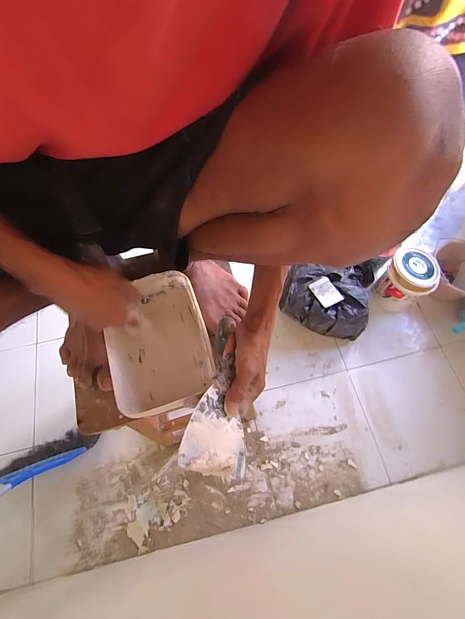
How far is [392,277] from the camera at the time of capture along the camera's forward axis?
3.772ft

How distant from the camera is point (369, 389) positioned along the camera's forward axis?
1146 millimetres

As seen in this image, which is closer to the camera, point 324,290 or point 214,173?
point 214,173

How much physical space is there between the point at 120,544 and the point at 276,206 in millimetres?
1225

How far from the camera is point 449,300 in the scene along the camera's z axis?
46.59 inches

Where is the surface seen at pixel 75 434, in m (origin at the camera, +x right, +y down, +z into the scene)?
(-0.576, 0.459, 1.099)

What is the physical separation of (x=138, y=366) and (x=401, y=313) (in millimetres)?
1145

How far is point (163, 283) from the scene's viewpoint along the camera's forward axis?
0.48 meters

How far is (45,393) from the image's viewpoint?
117.9 cm

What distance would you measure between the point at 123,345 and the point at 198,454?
0.795ft

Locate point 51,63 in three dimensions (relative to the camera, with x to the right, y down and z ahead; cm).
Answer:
(-9.9, -13.4, 16.3)

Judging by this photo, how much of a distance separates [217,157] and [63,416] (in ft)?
4.05

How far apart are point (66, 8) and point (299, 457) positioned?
118.0 cm

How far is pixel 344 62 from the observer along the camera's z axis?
0.15 m

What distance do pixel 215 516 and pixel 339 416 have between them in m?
0.55

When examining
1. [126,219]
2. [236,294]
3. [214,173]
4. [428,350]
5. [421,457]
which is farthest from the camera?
[428,350]

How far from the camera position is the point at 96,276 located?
12.51 inches

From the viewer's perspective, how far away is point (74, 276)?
29.8 centimetres

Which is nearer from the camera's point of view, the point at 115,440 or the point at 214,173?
the point at 214,173

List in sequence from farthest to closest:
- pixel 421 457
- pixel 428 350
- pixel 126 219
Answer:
pixel 428 350
pixel 421 457
pixel 126 219

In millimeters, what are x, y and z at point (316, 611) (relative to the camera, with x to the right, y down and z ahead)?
(236, 846, 838)

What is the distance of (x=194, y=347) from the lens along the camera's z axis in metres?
0.50

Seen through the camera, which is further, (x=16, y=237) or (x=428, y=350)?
(x=428, y=350)
